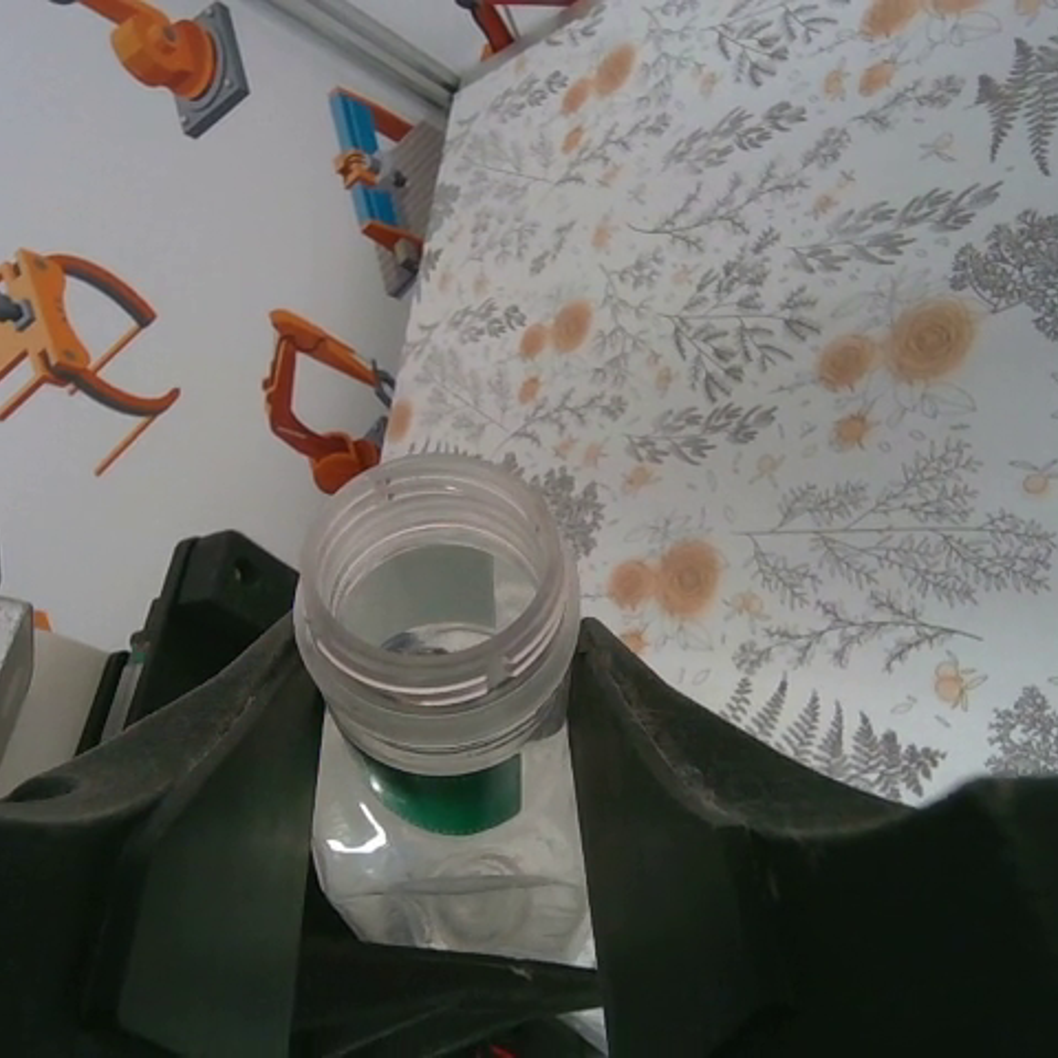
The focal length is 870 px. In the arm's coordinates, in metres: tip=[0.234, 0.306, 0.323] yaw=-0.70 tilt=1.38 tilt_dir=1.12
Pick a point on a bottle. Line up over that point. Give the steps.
Bottle: at (437, 611)
Where the gripper would land: (448, 636)
Error right in the picture ≈ 0.004 m
Error up in the picture ≈ 0.003 m
Picture right, in the arm's axes = (cos(yaw), sin(yaw)) = (cos(-0.70), sin(-0.70)) = (0.765, -0.644)
Picture up, in the arm's axes = (-sin(yaw), cos(yaw)) = (0.644, 0.765)
Move = error right · picture right + error up · picture up = 0.004 · (0.765, -0.644) + 0.003 · (0.644, 0.765) = (0.005, 0.000) m
Goal = tip + move = (0.234, 0.306) + (0.005, 0.000) = (0.239, 0.306) m
Length of the move = √(0.005² + 0.000²) = 0.005 m
Lined up to begin with (within 0.02 m)? 0.005 < 0.02, so yes
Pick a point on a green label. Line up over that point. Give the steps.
Green label: at (470, 803)
Where the gripper would land: (448, 636)
Error right in the picture ≈ -0.002 m
Error up in the picture ≈ -0.027 m
Picture right, in the arm's axes = (cos(yaw), sin(yaw)) = (cos(-0.70), sin(-0.70)) = (0.765, -0.644)
Picture up, in the arm's axes = (-sin(yaw), cos(yaw)) = (0.644, 0.765)
Move = error right · picture right + error up · picture up = -0.002 · (0.765, -0.644) + (-0.027) · (0.644, 0.765) = (-0.019, -0.019) m
Goal = tip + move = (0.234, 0.306) + (-0.019, -0.019) = (0.215, 0.287) m
Length of the move = √((-0.019)² + (-0.019)²) = 0.027 m
Lined up to begin with (within 0.02 m)? 0.027 ≥ 0.02, so no
